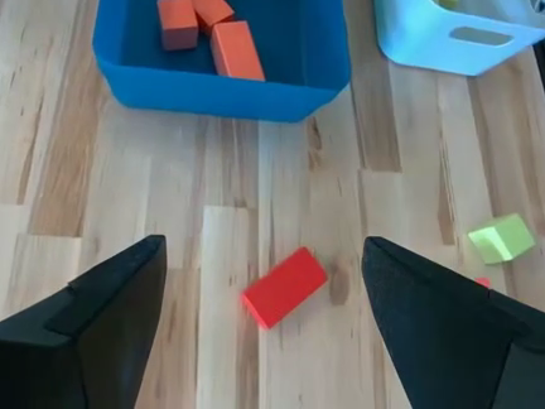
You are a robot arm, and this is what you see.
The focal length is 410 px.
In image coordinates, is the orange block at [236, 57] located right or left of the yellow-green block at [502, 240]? Left
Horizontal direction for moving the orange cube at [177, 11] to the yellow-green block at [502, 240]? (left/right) Right
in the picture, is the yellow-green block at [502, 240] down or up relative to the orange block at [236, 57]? Down
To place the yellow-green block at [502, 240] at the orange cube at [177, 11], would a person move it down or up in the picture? Up
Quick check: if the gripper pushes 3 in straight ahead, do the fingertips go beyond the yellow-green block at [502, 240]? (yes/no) No
